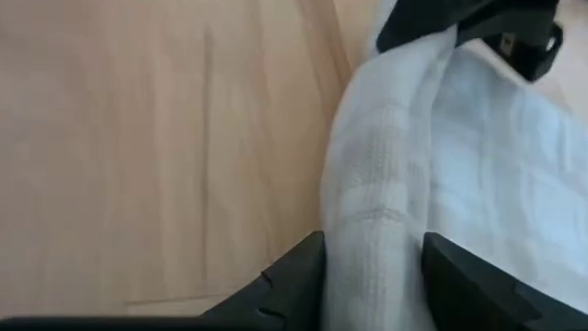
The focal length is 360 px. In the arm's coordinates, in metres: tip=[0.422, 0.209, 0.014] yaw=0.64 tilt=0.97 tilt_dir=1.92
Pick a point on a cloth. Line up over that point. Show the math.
Cloth: at (463, 160)
Where the gripper would land: (377, 243)
Error right in the image ≈ 0.061 m
Error up in the image ≈ 0.060 m
Image right, in the arm's axes = (cos(yaw), sin(yaw)) = (cos(0.64), sin(0.64)) = (0.802, 0.597)
Image up, in the arm's axes = (-sin(yaw), cos(yaw)) = (-0.597, 0.802)
Move = error right * image right + error up * image up = 0.061 * (0.802, 0.597) + 0.060 * (-0.597, 0.802) = (0.013, 0.085) m
New position = tip + move = (0.422, 0.209) + (0.013, 0.085) = (0.435, 0.294) m
Length of the move = sqrt(0.013^2 + 0.085^2) = 0.086 m
Lined up before moving (within 0.02 m)? 0.086 >= 0.02, so no
